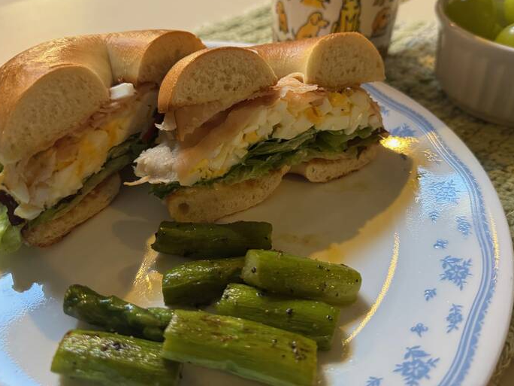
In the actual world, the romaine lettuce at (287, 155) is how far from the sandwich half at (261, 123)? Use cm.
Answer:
2.0 cm.
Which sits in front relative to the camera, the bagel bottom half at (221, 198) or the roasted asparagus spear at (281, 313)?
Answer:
The roasted asparagus spear.
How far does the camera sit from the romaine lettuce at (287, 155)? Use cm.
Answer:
27.1 cm.
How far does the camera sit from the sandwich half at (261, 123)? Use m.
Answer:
0.260 m.
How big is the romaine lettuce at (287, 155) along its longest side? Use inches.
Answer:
3.7 in.
